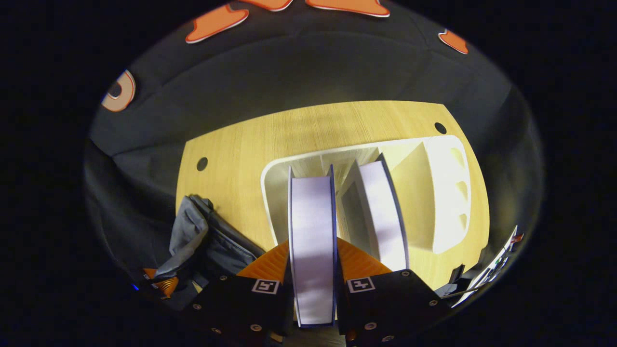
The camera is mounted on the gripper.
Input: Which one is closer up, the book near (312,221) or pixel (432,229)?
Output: the book near (312,221)
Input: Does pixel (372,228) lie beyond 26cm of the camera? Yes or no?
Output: no
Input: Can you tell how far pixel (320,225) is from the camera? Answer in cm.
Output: 11.6cm
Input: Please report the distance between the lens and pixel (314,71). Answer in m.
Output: 0.269m
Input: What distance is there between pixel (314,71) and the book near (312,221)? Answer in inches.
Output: 13.8in
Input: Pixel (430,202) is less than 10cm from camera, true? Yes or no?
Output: no
